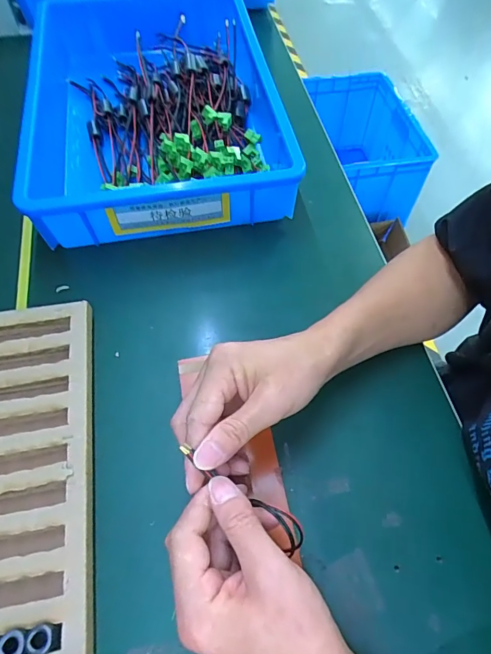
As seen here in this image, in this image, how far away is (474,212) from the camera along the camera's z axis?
0.349 meters

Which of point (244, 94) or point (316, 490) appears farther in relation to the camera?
point (244, 94)

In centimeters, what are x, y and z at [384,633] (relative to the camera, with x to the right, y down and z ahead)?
(10.2, 22.6, 28.9)

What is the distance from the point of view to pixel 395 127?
110.6 cm

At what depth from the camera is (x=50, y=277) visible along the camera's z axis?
462 mm

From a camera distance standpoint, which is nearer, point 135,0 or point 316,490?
point 316,490

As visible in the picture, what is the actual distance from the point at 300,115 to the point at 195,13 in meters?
0.216

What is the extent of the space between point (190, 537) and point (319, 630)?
89 mm

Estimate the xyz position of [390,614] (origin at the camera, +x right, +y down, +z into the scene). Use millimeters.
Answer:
(109, 216, 295)

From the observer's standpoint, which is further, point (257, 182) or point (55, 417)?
point (257, 182)

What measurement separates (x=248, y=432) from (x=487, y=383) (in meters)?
0.246

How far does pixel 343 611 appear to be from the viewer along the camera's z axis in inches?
11.75

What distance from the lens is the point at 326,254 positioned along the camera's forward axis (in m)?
0.472

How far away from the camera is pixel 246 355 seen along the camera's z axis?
291 millimetres

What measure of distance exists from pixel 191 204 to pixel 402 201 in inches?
31.07

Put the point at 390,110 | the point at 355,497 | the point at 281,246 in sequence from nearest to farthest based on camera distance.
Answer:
the point at 355,497, the point at 281,246, the point at 390,110

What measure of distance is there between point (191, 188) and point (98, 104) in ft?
0.863

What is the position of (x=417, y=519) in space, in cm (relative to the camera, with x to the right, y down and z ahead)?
(14.1, 15.8, 32.6)

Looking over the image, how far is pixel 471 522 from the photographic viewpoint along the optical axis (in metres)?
0.322

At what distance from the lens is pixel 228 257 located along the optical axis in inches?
19.09

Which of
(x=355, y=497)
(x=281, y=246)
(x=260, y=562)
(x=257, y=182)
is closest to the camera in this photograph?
(x=260, y=562)

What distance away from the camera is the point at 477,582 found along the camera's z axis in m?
0.301

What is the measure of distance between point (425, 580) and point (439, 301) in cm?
23.0
